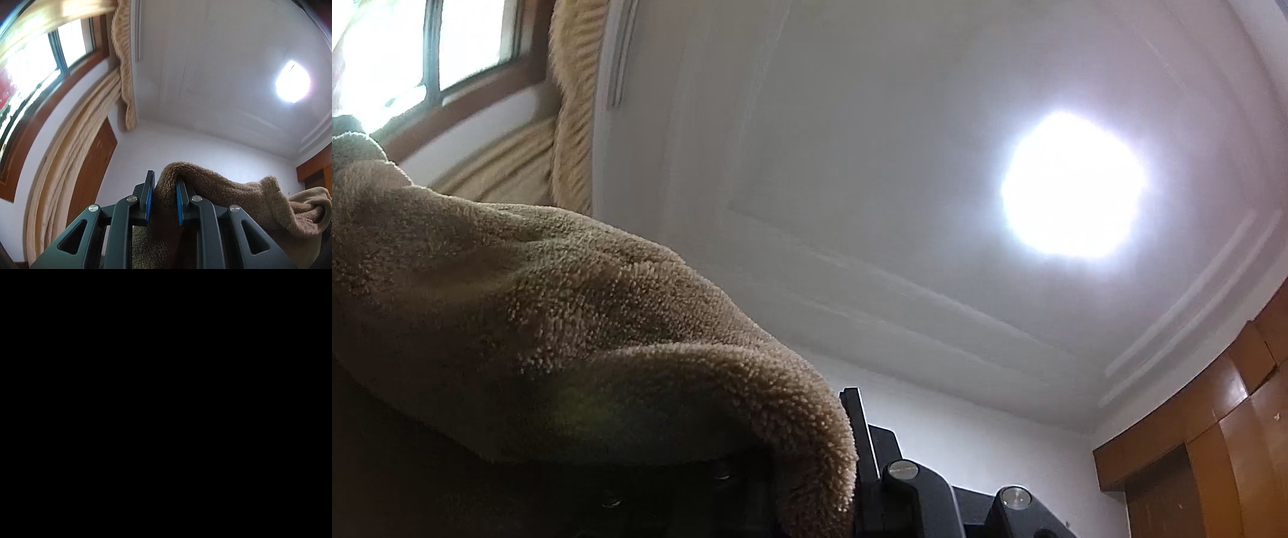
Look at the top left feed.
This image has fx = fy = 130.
Which lies at a shorter distance from the camera: the fleece garment located at column 239, row 197 or pixel column 144, row 168?
=> The fleece garment located at column 239, row 197 is closest.
Which lies at a shorter distance from the camera: pixel column 243, row 45 or the ceiling located at column 218, row 72?
=> Pixel column 243, row 45 is closest.
Which lies at a shorter distance from the camera: pixel column 234, row 166 or pixel column 141, row 35?
=> Pixel column 141, row 35 is closest.
Which lies at a shorter distance from the camera: pixel column 126, row 133 or pixel column 110, row 140?
=> Pixel column 110, row 140 is closest.
Estimate how far from the lens pixel column 232, row 63 is.
=> Roughly 1.50 m.
How far apart, point to point, are the fleece garment located at column 239, row 197 and the ceiling located at column 218, row 72?
=> It comes to 2.12 m.
What is the direct line distance between pixel column 141, row 35 and pixel column 126, row 133?
=> Best guess: 1.71 m.
Roughly how far is pixel column 243, row 45 from pixel column 144, row 168 in the actual scene?
=> roughly 2.45 m
